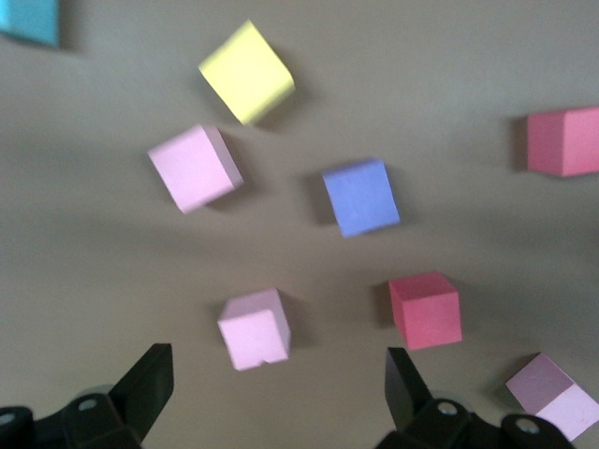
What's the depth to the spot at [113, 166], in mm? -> Roughly 408 millimetres.
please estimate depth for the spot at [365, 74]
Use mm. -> Close to 381 millimetres.
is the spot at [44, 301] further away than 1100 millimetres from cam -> no
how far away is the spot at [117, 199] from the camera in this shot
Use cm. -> Around 41.7 centimetres.
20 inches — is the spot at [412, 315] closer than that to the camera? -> yes
